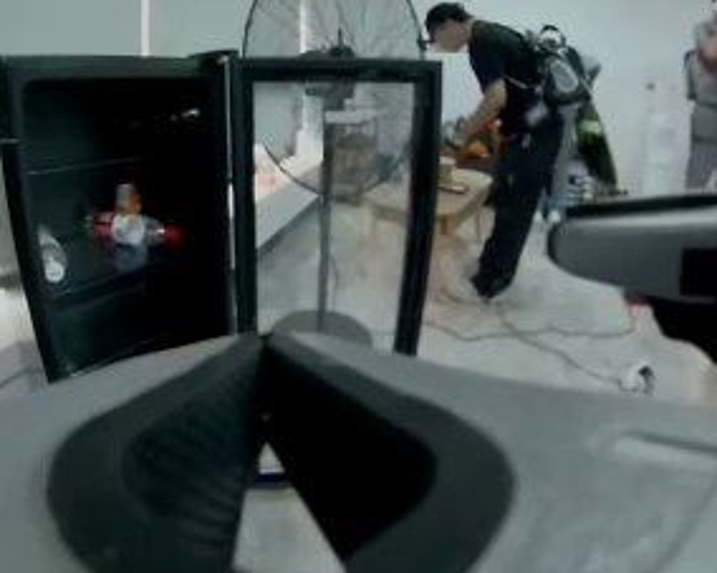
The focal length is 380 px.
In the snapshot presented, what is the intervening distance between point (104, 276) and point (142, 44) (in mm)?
1094

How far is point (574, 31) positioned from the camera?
2.81 m

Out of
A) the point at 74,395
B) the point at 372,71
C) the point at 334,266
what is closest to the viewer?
the point at 74,395

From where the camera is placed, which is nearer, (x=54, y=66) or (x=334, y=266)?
(x=54, y=66)

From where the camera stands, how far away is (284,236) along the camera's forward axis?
2.577ft

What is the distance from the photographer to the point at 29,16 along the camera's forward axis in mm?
631

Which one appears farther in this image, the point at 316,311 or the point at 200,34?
the point at 200,34

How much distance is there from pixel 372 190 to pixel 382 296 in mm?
249

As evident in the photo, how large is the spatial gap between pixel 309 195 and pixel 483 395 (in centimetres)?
73.0

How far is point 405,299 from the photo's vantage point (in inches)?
33.36

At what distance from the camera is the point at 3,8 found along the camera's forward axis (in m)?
0.55

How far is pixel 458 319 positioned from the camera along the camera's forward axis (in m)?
1.81

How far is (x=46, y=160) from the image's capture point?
1.875ft

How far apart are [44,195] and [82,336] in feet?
1.30

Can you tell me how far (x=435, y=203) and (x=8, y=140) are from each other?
0.72 meters

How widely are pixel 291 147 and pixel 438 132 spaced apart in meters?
0.27

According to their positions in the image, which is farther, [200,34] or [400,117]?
[200,34]

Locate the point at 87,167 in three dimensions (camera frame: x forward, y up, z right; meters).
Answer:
(0.650, 0.222, -0.574)

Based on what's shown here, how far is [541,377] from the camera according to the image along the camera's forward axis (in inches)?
60.13

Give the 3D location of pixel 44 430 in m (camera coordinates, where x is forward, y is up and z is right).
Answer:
(0.060, -0.033, -0.056)

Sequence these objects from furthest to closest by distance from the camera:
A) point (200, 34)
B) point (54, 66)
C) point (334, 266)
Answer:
point (200, 34) → point (334, 266) → point (54, 66)

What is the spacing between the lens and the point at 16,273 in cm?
42.6

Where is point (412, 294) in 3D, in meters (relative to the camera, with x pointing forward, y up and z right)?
(0.839, -0.017, 0.112)
